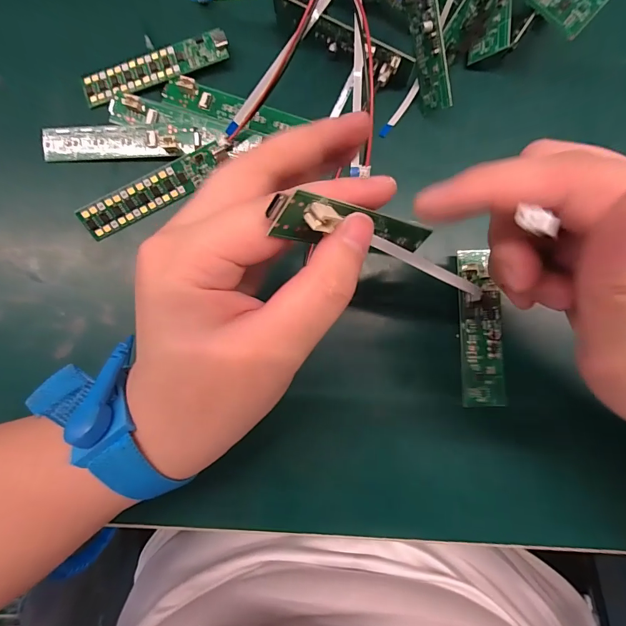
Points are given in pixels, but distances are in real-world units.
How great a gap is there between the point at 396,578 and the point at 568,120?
295 mm

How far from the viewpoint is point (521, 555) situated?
0.33m

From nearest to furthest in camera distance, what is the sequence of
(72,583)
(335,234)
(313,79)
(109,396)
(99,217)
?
(335,234) < (109,396) < (99,217) < (313,79) < (72,583)

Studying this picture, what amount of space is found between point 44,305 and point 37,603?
1.327 ft

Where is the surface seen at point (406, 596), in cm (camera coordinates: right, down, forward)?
(5.6, 17.1, 23.1)

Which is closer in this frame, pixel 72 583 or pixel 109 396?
pixel 109 396

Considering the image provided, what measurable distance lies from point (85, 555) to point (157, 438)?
18.9 centimetres

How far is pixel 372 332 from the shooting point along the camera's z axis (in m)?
0.21

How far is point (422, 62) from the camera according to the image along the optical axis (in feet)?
0.68

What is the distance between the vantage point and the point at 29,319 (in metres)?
0.21

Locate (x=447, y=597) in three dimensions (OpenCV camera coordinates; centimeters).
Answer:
(8.3, 17.6, 23.8)

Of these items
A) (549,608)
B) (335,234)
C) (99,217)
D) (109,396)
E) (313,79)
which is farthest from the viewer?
(549,608)

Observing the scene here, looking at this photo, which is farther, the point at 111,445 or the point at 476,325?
the point at 476,325

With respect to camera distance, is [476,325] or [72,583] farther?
[72,583]

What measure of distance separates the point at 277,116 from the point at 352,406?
0.546 feet

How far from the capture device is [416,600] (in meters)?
0.23

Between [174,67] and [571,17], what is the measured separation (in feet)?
0.67

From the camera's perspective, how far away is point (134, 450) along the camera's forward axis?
136 millimetres

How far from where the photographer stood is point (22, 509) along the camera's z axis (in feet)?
0.57

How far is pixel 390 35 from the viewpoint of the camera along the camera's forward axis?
0.734ft

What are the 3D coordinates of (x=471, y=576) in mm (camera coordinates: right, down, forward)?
(108, 180, 263)

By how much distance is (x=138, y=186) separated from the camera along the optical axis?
0.20 meters

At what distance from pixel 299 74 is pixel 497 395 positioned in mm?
211
